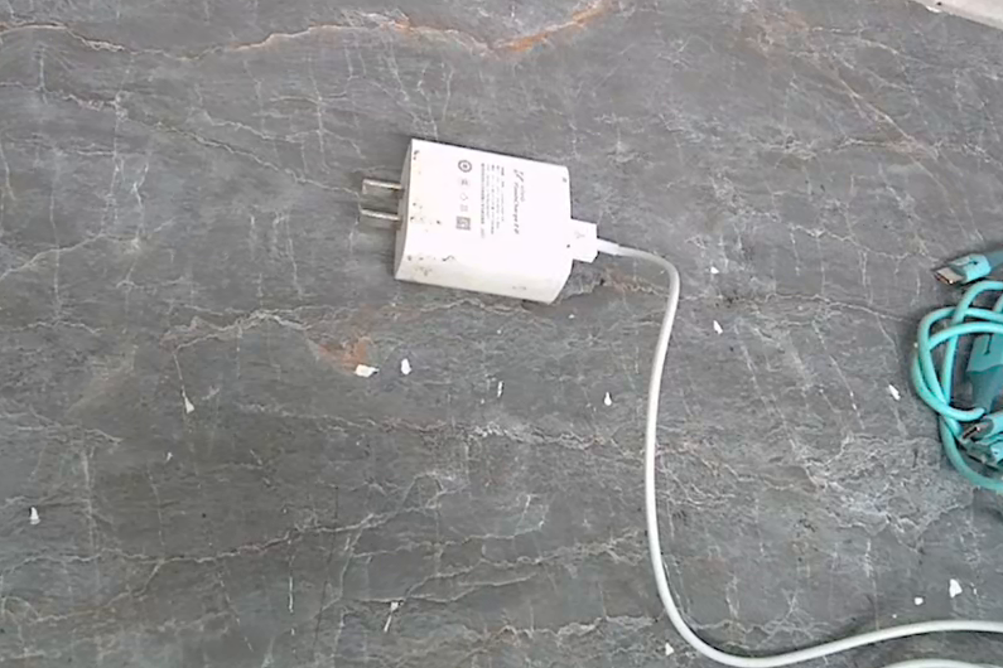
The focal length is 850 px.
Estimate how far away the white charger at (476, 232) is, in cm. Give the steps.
Actual span ≈ 4.8 cm
Opposite edges: (467, 288), (491, 152)
Span in the image = sqrt((491 - 467)^2 + (288 - 152)^2) = 138 px
Distance from the camera = focal length * actual span / span in the image = 850 * 4.8 / 138 = 29.6 cm
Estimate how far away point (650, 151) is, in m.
0.355
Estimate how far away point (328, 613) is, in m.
0.250
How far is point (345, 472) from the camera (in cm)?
26.9
